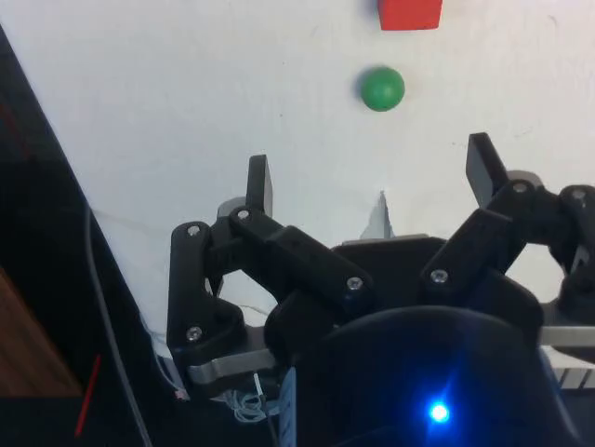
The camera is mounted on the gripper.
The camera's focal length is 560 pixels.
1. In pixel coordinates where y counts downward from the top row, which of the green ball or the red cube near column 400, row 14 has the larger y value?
the green ball
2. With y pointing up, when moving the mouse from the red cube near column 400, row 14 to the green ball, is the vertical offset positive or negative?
negative
